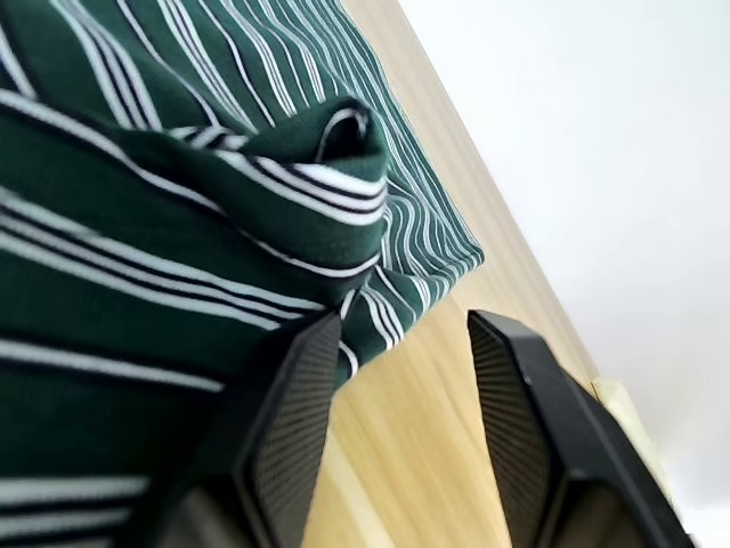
Q1. How far away does pixel column 205, row 215 sit from the point where this was shot?
1. 9.7 cm
2. 5.5 cm
A1. 1.

Q2. Which one's nearer, pixel column 224, row 354 or pixel column 705, row 194?
1. pixel column 224, row 354
2. pixel column 705, row 194
A2. 1.

Q3. which of pixel column 200, row 298 and pixel column 565, row 276 does the camera see from farther away
1. pixel column 200, row 298
2. pixel column 565, row 276
A3. 2.

Q4. How far into the scene is pixel column 321, row 330, counting from the camera?
1. 4.6 cm
2. 30.1 cm
3. 8.6 cm
4. 16.1 cm
A4. 3.

Q5. Estimate how far from the lens pixel column 104, row 387 is.
1. 8.3 cm
2. 2.6 cm
3. 1.5 cm
4. 4.7 cm
A5. 1.

Q6. Find the real distance, not the image one, between pixel column 705, row 194 and pixel column 321, row 330.
1. 31.9 cm
2. 65.4 cm
3. 134.3 cm
A6. 2.

